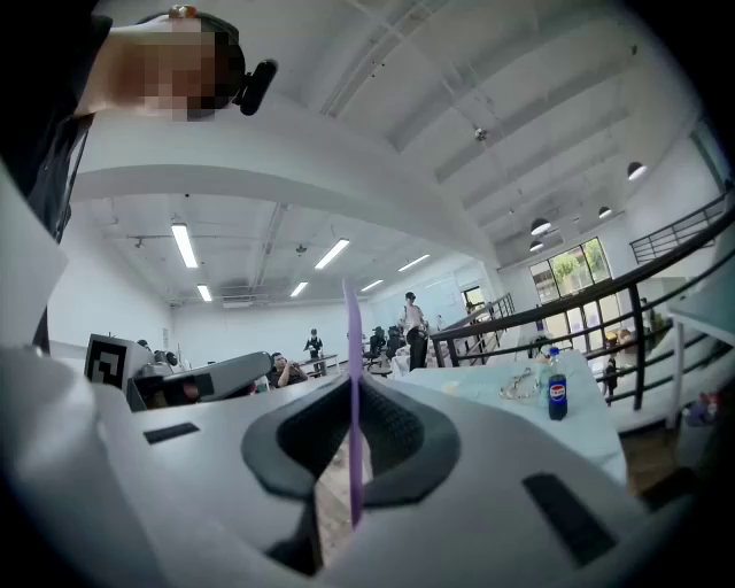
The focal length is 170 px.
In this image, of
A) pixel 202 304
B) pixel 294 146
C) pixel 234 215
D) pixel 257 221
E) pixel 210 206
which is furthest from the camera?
pixel 202 304

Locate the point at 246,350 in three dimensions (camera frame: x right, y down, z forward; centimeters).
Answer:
(-378.2, 189.0, 485.9)

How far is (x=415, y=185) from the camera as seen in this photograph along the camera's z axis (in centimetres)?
212.9

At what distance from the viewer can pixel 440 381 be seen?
0.991 meters

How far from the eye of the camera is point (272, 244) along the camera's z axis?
3.438 m

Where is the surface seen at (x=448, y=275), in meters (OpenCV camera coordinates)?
(2.919, -0.606, 5.511)

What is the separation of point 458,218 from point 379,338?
3761 millimetres

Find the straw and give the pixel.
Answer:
(354, 403)

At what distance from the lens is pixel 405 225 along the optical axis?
1777 millimetres

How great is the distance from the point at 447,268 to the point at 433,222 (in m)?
4.047

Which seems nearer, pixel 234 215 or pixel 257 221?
pixel 234 215

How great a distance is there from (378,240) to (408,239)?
110.0 centimetres

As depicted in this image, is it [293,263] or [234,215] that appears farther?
[293,263]

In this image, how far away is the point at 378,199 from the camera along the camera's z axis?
54.63 inches

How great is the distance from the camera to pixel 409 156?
8.081 feet

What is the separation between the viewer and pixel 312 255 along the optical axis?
188.90 inches

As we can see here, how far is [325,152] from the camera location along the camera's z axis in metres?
1.168

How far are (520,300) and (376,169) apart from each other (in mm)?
7496
